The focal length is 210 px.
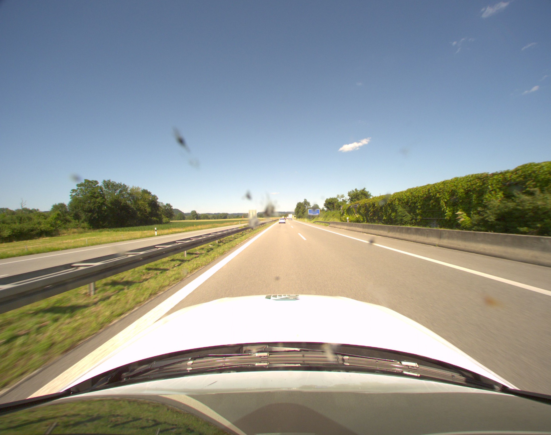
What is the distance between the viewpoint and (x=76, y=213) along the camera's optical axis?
60765 millimetres

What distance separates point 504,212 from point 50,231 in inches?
2762

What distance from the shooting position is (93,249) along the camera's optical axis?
13.5m

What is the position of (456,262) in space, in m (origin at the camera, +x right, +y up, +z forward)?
(5.73, -1.49, 6.69)

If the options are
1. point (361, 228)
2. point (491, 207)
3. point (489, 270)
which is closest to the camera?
point (489, 270)

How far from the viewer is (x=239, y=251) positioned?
9477 millimetres

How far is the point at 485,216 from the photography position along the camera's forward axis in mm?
9165

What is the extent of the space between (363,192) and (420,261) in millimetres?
36910

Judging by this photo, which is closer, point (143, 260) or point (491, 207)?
point (143, 260)

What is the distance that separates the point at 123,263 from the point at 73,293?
962mm

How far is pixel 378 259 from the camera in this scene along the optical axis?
288 inches

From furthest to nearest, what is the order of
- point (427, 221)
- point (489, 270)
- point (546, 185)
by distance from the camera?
point (427, 221) → point (546, 185) → point (489, 270)

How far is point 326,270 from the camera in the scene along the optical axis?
19.2 feet

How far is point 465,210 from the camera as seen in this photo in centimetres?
1088

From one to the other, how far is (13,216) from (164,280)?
65103 mm

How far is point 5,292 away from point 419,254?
34.4 feet

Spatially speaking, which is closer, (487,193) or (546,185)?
(546,185)

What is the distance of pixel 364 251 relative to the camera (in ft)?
29.1

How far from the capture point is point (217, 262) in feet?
23.0

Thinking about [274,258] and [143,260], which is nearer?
[143,260]

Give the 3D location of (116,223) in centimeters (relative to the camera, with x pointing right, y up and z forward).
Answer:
(-5918, -280, 7501)

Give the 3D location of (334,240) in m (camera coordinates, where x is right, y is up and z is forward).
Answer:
(3.58, -1.54, 13.34)

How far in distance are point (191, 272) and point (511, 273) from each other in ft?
27.9
